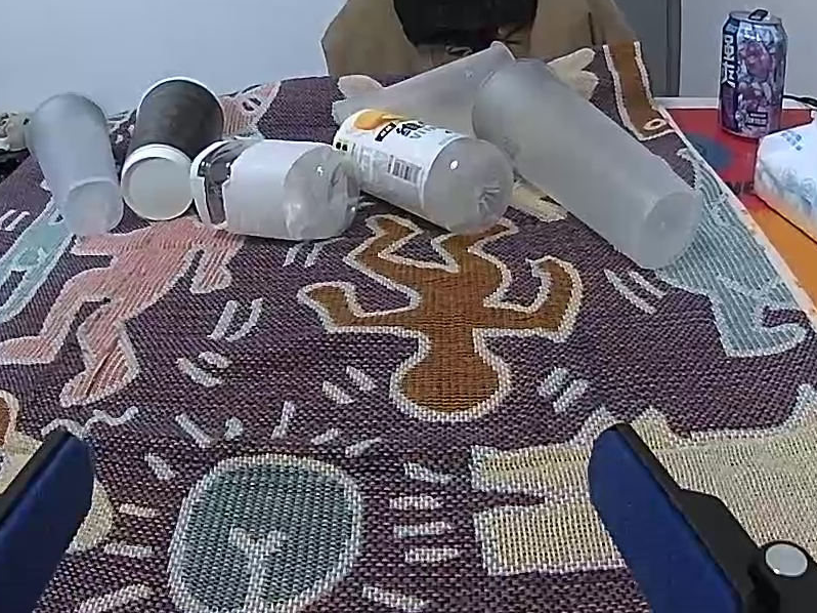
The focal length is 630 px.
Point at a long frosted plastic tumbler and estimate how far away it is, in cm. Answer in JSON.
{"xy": [556, 136], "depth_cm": 39.7}
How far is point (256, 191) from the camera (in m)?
0.41
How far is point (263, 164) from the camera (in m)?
0.41
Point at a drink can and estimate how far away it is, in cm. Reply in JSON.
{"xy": [756, 39], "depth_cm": 43.7}
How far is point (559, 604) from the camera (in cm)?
18.8
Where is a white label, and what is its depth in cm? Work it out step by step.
Pixel: (391, 151)
Edges: (374, 193), (408, 118)
Apparent size = √((408 − 374)² + (193 − 118)²) = 82 px
Physical size ≈ 5.7 cm
Depth = focal length × physical size / apparent size = 630 × 5.7 / 82 = 43.8 cm
